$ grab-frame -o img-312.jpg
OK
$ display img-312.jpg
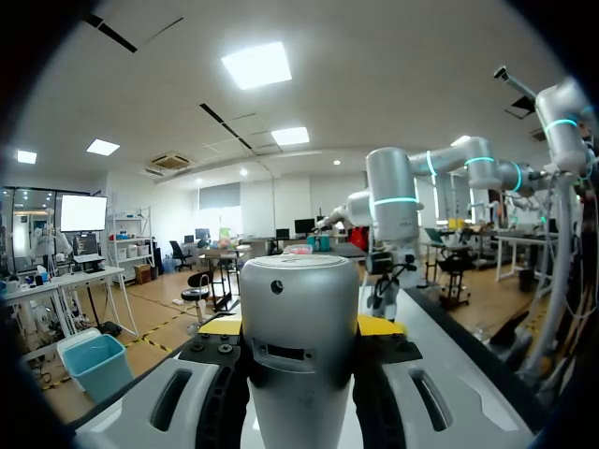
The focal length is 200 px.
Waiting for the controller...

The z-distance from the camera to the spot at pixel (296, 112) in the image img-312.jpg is 247 centimetres.
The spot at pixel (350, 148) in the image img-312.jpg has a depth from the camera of 385 centimetres.
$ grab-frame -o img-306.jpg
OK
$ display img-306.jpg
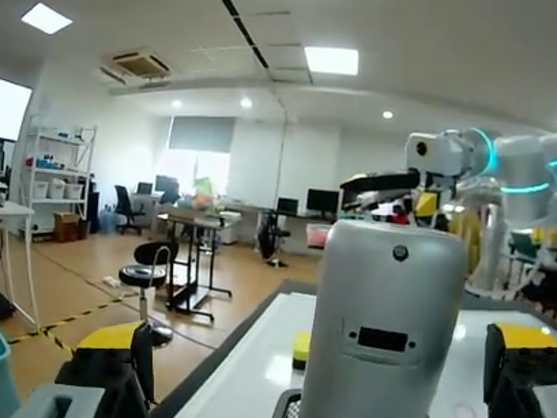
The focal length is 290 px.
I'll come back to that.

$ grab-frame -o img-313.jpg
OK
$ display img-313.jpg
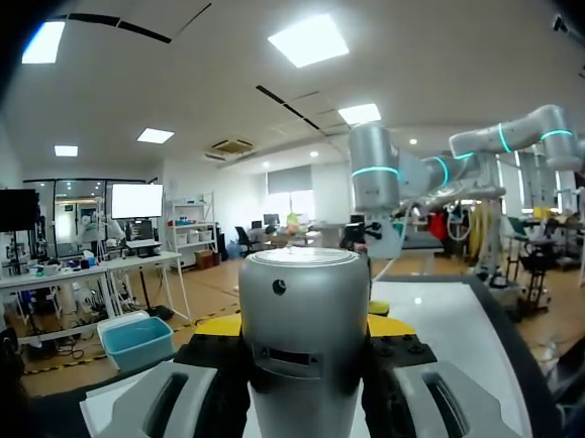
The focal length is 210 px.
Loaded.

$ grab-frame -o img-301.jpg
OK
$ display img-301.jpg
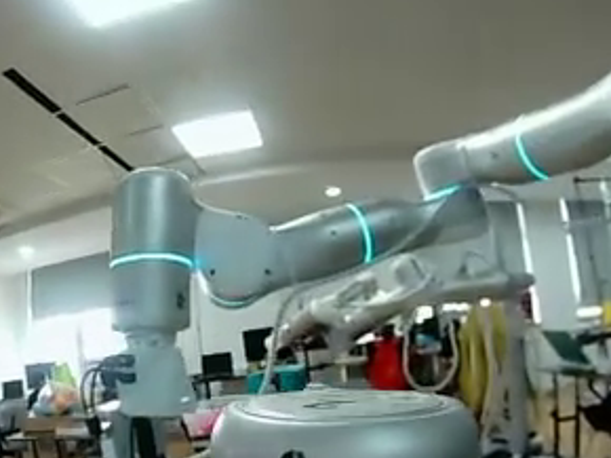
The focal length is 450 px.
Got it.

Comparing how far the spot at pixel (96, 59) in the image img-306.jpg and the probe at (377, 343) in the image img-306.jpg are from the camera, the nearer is the probe at (377, 343) in the image img-306.jpg.
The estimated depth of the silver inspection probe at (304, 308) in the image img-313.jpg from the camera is 7 centimetres.
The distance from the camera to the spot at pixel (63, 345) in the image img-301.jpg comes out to 487 centimetres.
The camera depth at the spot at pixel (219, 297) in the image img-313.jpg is 267 centimetres.
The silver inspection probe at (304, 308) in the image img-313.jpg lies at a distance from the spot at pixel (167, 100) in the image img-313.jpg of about 309 centimetres.
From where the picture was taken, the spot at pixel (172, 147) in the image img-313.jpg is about 379 centimetres away.
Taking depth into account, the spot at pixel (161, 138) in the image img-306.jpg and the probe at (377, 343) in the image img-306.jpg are 637 centimetres apart.
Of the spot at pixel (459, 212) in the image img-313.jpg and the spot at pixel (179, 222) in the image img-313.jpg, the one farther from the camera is the spot at pixel (179, 222) in the image img-313.jpg.
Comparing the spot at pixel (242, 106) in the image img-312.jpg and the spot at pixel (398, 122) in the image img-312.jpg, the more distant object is the spot at pixel (398, 122) in the image img-312.jpg.
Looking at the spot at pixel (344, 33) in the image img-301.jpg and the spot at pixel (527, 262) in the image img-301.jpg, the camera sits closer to the spot at pixel (344, 33) in the image img-301.jpg.
